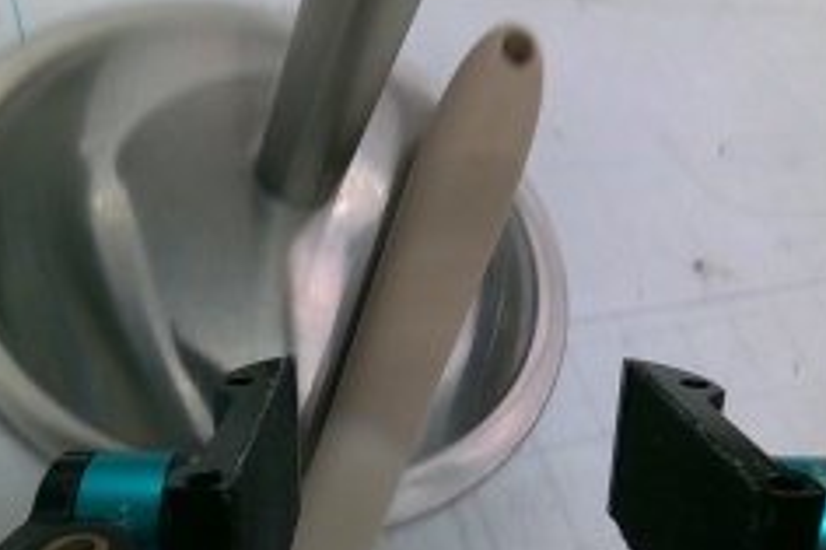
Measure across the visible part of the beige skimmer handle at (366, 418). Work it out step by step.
Real size ≈ 1.8 cm
Endpoints: (334, 406), (419, 439)
Apparent size = √((419 - 334)² + (439 - 406)²) = 91 px
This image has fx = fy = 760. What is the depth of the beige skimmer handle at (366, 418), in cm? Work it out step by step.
Depth = focal length × real size / apparent size = 760 × 1.8 / 91 = 15.0 cm
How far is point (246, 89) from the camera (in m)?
0.191
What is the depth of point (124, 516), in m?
0.074
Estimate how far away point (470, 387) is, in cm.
17.4
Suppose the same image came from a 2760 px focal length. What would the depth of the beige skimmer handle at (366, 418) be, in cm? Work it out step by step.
Depth = focal length × real size / apparent size = 2760 × 1.8 / 91 = 54.6 cm
